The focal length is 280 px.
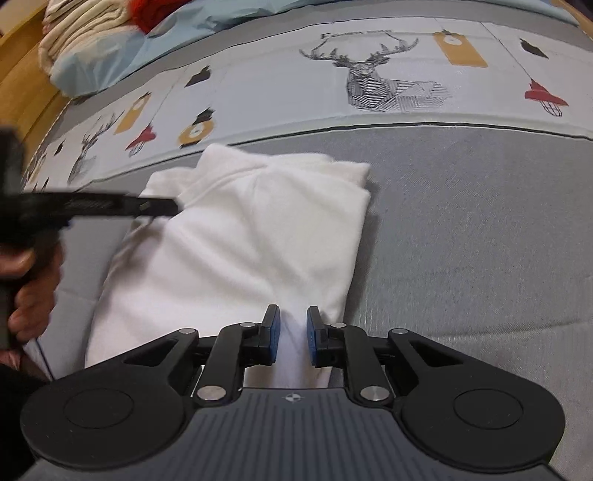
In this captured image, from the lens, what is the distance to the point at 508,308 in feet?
0.50

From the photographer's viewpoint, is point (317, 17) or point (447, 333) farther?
point (317, 17)

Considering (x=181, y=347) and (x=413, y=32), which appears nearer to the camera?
(x=181, y=347)

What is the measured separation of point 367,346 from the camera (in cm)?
8.3

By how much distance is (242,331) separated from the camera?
93 mm

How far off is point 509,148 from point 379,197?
0.15 meters

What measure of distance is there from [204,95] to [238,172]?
296mm

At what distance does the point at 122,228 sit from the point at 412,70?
0.42m

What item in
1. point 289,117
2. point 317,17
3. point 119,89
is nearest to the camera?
point 289,117

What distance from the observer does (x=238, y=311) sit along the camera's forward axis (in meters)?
0.16

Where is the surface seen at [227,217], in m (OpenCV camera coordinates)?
(-0.045, -0.022, 0.186)

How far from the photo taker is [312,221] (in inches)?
6.60

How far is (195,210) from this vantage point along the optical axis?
7.93 inches

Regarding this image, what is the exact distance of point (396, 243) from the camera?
20.1 centimetres

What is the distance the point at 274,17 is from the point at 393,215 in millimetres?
592

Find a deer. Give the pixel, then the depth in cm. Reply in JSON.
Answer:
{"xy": [374, 77], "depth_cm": 28.5}

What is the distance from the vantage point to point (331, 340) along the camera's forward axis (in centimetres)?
9.7

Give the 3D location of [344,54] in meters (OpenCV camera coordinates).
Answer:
(0.073, -0.283, 0.325)
